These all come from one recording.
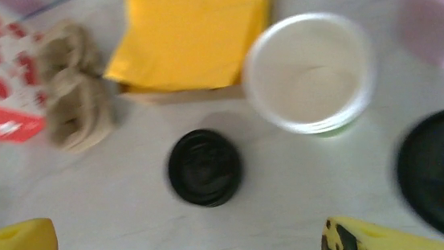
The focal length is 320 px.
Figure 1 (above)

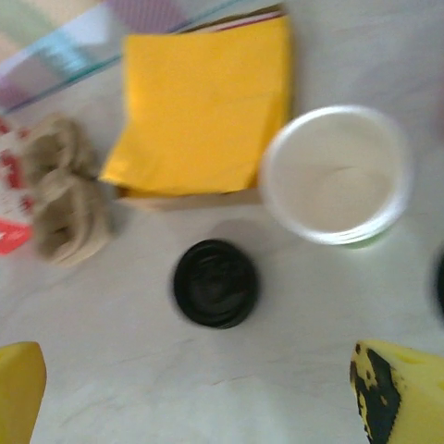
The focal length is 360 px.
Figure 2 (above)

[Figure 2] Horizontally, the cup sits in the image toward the right.
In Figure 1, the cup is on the right.
